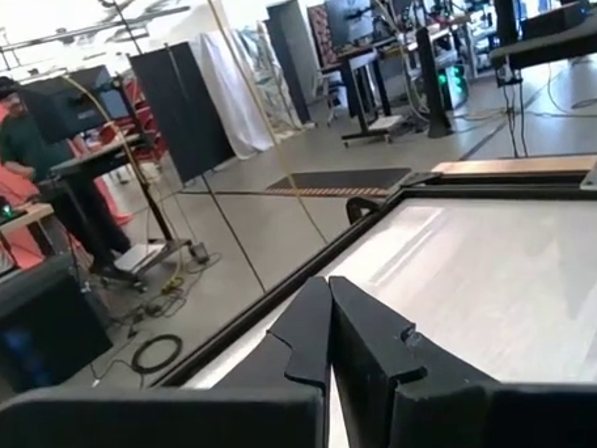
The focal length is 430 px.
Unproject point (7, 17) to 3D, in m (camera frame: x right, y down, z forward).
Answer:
(-2.830, -2.003, 4.004)

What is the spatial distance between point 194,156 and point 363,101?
86.45 inches

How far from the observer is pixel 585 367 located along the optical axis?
1.157 feet

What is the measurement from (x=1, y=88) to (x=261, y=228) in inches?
76.57

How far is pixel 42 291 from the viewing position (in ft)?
7.092

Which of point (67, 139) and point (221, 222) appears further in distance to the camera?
point (221, 222)

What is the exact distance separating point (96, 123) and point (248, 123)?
3.149m

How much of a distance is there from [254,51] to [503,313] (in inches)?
227.13

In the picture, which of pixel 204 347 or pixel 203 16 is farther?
pixel 203 16

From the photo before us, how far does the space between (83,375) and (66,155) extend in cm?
145.5

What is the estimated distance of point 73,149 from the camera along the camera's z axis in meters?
2.840

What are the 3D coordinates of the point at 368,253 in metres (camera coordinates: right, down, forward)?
(0.105, 0.044, 0.644)

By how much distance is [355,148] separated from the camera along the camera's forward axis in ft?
14.799

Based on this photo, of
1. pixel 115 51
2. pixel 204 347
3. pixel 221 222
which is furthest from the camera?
pixel 115 51

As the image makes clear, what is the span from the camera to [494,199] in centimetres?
67.3

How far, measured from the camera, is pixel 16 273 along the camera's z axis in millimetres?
2474

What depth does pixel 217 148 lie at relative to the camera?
562.7 cm

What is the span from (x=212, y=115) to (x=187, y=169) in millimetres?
843

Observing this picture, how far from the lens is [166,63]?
5.061 m

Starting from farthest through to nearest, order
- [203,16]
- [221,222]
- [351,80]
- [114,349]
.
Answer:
1. [203,16]
2. [351,80]
3. [221,222]
4. [114,349]

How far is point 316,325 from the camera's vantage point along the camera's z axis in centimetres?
7.5

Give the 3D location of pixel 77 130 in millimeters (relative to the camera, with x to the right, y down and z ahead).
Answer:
(-1383, -586, 2608)

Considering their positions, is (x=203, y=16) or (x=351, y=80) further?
(x=203, y=16)
